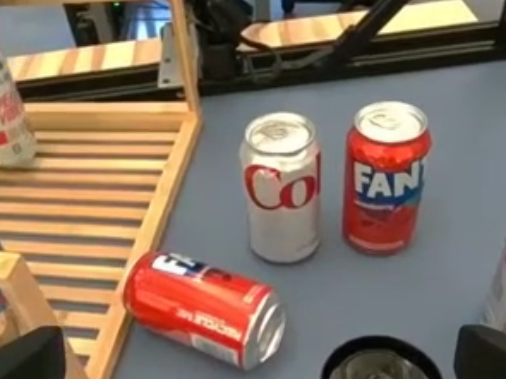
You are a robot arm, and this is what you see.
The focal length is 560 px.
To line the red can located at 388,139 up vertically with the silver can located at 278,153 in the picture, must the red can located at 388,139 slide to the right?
no
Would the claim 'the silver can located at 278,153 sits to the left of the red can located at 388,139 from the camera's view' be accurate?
yes
